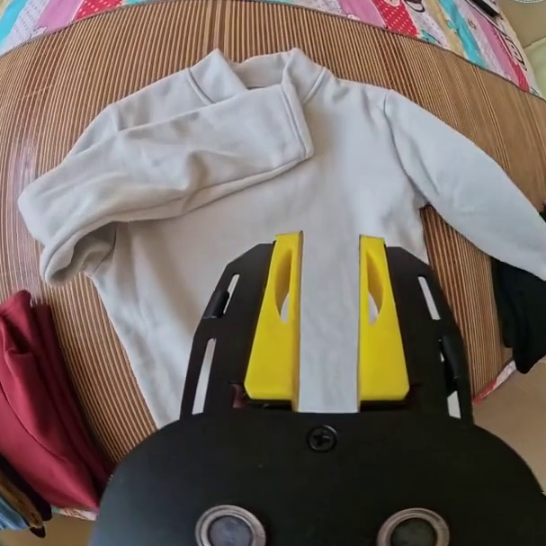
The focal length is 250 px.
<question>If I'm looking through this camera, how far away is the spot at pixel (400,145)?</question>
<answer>About 36.1 cm.</answer>
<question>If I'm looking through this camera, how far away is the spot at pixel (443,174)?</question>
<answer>About 33.8 cm.</answer>
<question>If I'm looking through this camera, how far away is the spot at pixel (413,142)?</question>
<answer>About 35.3 cm.</answer>
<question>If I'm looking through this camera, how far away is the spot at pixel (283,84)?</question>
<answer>About 31.4 cm.</answer>
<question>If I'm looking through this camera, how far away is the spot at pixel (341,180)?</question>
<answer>About 36.6 cm.</answer>
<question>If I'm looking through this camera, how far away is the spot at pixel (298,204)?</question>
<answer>About 35.7 cm.</answer>
